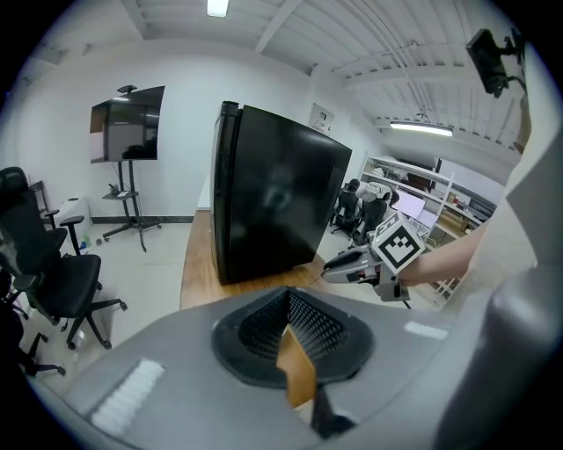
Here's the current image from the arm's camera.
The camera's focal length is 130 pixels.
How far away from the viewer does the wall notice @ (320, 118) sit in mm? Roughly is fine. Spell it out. one thousand seven hundred fifty-three millimetres
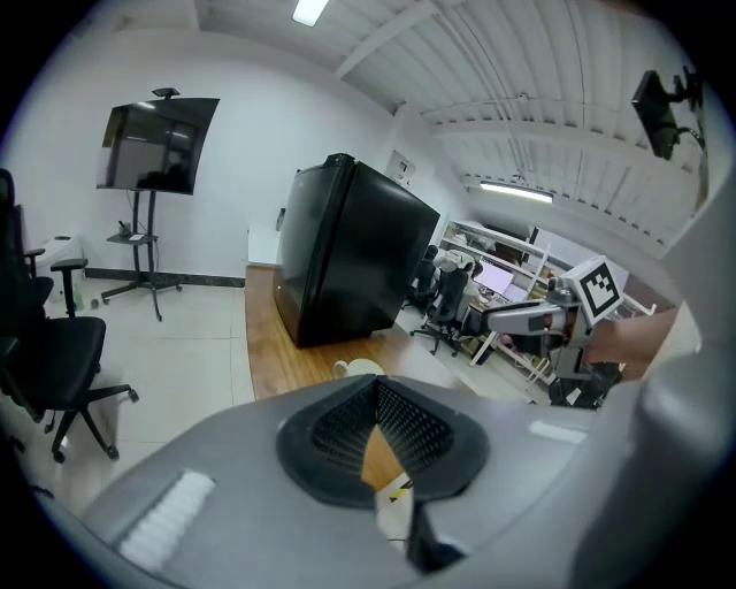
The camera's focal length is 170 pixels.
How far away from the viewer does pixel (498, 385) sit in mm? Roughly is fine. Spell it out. one thousand seven hundred ten millimetres
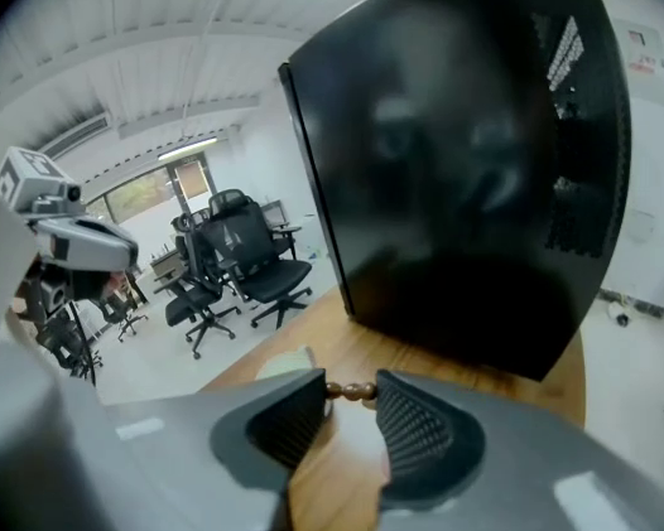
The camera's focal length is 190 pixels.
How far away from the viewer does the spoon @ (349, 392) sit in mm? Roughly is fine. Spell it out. ninety-seven millimetres
